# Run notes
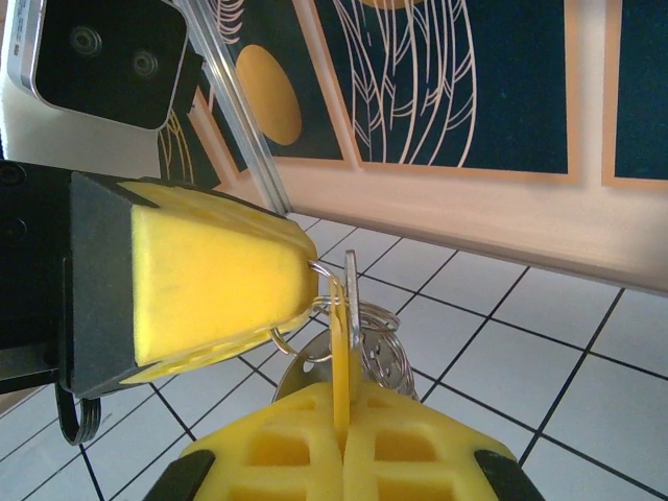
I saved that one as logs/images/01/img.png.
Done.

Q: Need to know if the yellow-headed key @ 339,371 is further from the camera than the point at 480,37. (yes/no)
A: No
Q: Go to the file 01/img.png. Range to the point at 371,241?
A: 66.6 cm
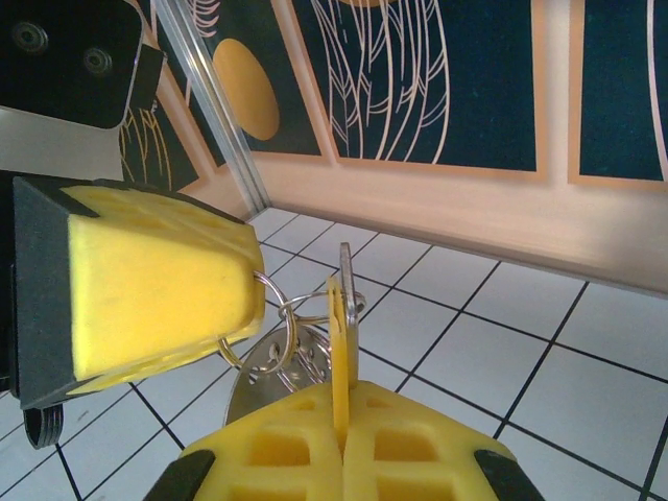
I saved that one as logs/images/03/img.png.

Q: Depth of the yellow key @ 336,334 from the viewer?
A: 7.0 cm
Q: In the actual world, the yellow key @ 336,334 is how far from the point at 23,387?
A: 8.7 cm
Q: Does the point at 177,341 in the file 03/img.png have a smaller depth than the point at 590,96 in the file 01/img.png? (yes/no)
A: Yes
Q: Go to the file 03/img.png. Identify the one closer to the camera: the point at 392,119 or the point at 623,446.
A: The point at 623,446
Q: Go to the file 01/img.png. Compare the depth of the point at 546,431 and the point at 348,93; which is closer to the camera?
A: The point at 546,431
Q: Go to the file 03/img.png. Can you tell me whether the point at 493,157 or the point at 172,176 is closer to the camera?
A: The point at 493,157
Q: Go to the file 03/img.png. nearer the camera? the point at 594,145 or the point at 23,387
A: The point at 23,387
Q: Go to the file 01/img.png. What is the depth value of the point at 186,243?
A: 8.6 cm
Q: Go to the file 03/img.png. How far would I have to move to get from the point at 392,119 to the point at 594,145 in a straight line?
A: 24.0 cm
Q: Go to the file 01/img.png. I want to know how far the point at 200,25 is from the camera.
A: 70.7 cm
